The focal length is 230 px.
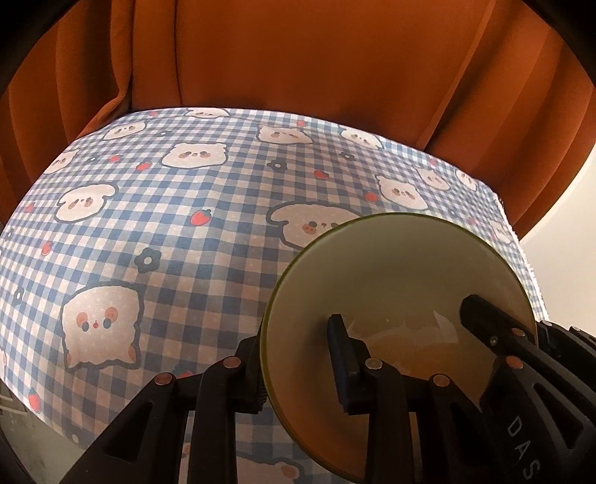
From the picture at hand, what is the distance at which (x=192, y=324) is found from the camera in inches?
6.43

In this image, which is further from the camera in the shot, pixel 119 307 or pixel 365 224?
pixel 119 307

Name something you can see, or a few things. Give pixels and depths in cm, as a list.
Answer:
- bowl (394, 298): 12.6 cm

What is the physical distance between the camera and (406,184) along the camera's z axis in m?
0.373

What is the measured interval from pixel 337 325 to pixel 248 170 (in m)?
0.253

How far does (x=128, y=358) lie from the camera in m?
0.131

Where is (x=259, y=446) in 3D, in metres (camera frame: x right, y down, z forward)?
(-0.029, 0.133, 0.123)

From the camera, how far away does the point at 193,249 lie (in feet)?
0.661

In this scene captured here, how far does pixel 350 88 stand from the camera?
0.374 meters

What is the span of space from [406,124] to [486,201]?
1.087 feet

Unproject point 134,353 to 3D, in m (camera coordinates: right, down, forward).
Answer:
(-0.130, 0.073, 0.135)

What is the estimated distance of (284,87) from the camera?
377 mm

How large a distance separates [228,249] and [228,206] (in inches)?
2.32

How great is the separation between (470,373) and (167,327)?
0.212 meters

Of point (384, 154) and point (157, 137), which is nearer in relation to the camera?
point (157, 137)

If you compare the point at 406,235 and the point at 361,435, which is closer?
the point at 361,435

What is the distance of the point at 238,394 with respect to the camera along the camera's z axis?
0.217 feet

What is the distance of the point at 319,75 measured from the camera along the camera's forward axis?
350mm
